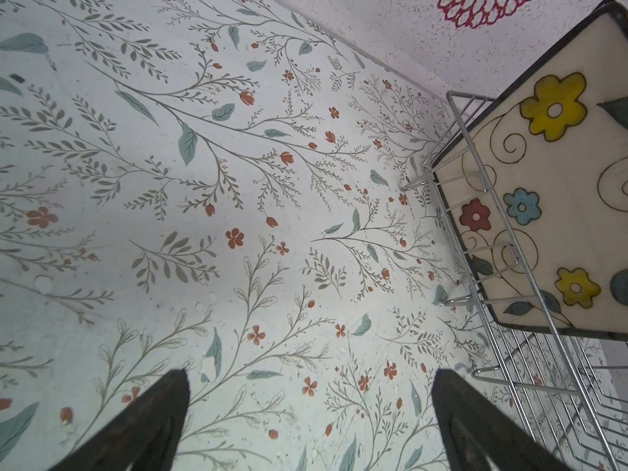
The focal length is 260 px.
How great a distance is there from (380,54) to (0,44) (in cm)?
47.9

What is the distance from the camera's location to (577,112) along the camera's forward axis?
20.4 centimetres

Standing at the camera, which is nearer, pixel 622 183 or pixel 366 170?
pixel 622 183

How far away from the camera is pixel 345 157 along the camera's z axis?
332 mm

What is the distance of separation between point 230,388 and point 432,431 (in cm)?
21.5

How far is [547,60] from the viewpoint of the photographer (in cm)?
21.0

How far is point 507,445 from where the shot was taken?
2.41 inches

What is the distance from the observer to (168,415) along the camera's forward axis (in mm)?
81

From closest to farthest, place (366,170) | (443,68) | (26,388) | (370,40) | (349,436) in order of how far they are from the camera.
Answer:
1. (26,388)
2. (349,436)
3. (366,170)
4. (370,40)
5. (443,68)

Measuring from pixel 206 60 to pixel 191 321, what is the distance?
0.247 m

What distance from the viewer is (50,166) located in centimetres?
18.4

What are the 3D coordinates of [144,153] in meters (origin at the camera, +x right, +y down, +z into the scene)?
(-0.141, -0.064, 0.218)

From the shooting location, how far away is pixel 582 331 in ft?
0.773

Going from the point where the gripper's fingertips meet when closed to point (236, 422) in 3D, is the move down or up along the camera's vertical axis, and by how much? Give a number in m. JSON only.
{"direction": "down", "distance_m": 0.078}

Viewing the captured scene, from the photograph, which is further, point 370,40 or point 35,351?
point 370,40

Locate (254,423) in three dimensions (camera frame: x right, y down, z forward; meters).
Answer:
(-0.045, 0.133, 0.200)

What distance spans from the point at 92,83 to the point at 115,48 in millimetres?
44

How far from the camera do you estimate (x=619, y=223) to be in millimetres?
198

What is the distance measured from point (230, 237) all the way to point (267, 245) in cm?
3.4

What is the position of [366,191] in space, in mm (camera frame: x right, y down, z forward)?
(64, -52, 332)

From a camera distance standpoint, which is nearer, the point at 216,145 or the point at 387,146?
the point at 216,145

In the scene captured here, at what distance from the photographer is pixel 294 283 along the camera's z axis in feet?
0.814

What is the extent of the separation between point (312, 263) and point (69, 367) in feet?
0.612

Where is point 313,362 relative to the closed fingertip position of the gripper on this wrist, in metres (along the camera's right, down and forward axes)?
(0.001, 0.055, 0.140)

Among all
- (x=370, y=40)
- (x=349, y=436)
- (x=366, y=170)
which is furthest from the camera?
(x=370, y=40)

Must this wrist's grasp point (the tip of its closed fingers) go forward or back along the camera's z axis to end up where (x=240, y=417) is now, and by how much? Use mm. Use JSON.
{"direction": "forward", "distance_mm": 102}

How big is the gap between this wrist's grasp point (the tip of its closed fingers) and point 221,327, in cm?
13.5
